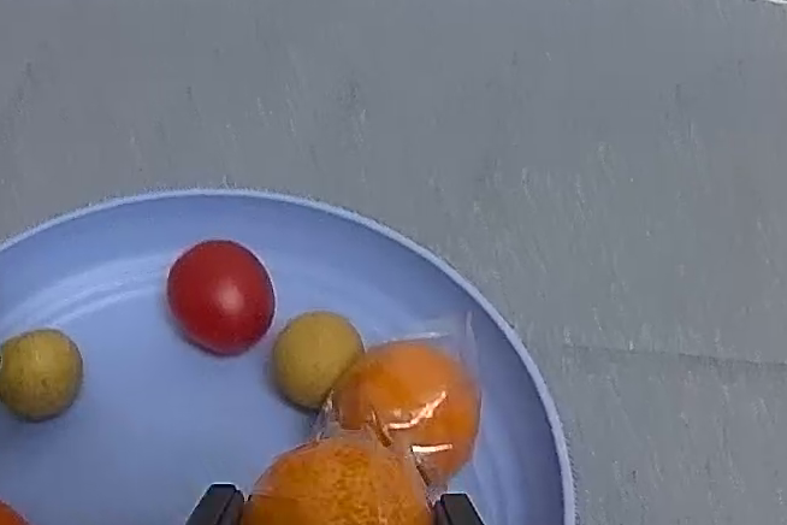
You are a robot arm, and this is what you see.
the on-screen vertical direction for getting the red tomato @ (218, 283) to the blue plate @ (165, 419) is down
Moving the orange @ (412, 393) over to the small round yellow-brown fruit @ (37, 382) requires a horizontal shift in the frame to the left.
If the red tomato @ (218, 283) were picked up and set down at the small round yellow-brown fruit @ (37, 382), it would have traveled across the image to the left.
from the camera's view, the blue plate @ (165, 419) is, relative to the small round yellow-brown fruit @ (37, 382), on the right.
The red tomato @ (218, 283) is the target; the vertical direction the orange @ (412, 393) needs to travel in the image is up.
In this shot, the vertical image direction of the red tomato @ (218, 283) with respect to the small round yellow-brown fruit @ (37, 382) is up.
